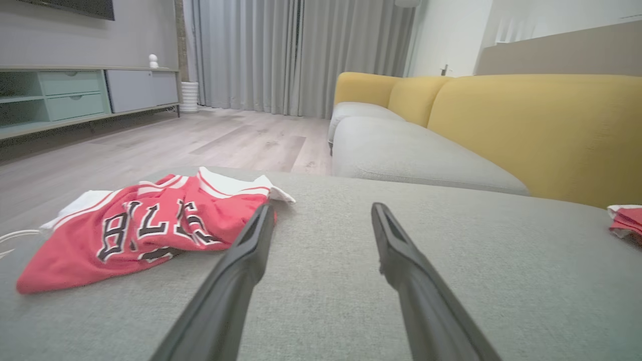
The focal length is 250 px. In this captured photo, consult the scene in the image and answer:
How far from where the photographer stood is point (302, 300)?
0.221 m

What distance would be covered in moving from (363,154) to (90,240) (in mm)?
710

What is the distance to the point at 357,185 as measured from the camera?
1.535ft

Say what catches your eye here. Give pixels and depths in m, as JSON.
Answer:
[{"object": "grey cushion", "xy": [325, 301], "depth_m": 0.222}, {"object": "crumpled red jersey", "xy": [145, 230], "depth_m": 0.225}]

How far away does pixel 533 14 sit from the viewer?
5.029ft

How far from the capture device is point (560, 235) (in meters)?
0.356

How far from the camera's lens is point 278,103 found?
3.698 metres

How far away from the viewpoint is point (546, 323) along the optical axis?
21.8cm

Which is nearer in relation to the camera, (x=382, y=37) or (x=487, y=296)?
(x=487, y=296)

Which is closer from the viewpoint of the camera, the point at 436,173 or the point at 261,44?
the point at 436,173

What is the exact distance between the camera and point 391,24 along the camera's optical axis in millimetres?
3258

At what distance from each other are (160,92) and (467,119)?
2.653 meters

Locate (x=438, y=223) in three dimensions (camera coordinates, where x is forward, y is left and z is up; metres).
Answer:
(0.352, -0.169, -0.046)

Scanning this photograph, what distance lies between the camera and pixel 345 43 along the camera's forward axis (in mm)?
3362

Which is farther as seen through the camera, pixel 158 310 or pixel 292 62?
pixel 292 62

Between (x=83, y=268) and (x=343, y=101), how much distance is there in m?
2.892

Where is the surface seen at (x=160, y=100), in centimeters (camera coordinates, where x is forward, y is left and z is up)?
(238.0, 159.0, 90.3)

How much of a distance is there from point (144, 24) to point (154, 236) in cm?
331.6
